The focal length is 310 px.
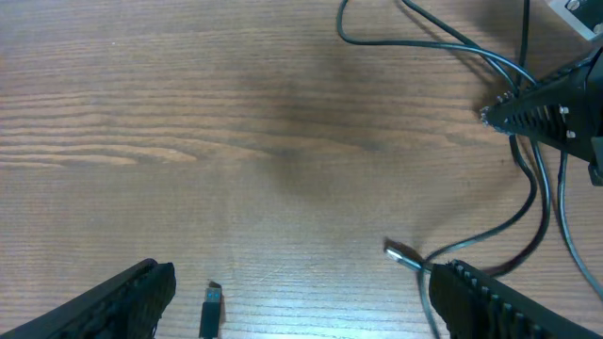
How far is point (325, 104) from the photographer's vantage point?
0.30 m

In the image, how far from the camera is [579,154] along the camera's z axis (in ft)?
0.71

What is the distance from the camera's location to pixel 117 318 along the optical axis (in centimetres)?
6.9

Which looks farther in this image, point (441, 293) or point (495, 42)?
point (495, 42)

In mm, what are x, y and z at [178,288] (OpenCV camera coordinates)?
(-115, 108, 278)

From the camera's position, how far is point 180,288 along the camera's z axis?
278mm

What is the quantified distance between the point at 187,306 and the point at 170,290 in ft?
0.68

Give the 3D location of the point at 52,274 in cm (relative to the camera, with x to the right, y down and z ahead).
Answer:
(-23.8, 9.9, 28.7)

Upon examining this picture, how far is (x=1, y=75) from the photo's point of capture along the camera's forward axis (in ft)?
1.08

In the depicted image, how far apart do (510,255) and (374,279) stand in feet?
0.40

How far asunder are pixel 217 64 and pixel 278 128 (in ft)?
0.32

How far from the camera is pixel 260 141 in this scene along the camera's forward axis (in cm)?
30.0

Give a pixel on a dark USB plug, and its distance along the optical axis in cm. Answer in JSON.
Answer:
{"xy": [212, 311], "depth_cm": 25.8}

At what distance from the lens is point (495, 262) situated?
0.27 meters

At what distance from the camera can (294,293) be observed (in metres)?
0.27

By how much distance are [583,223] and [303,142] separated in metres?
0.26

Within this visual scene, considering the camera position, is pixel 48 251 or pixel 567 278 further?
pixel 48 251

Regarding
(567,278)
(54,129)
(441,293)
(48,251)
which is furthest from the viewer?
(54,129)
